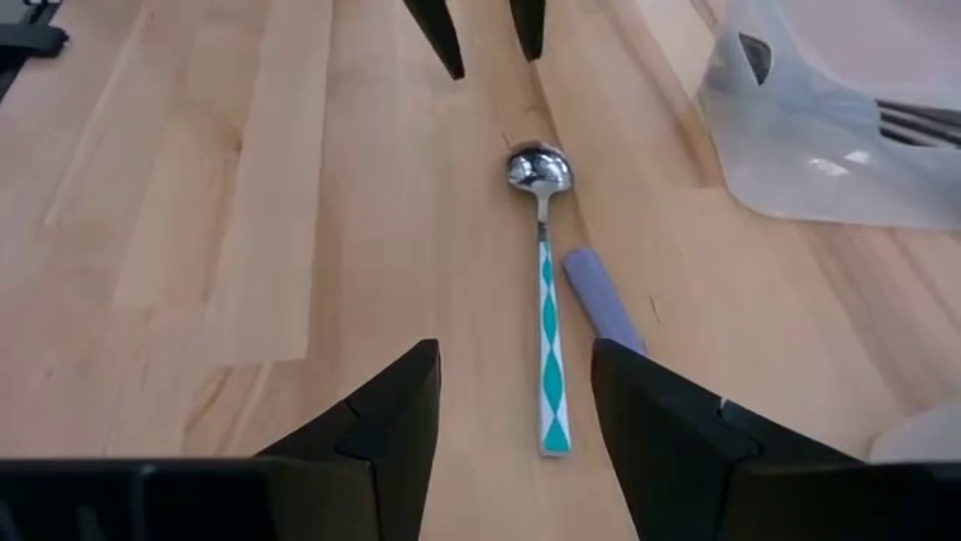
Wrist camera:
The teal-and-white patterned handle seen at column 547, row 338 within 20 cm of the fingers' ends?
Yes
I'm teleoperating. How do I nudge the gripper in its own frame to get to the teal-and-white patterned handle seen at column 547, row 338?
Right: 1.9 cm, then down: 4.6 cm, then forward: 9.5 cm
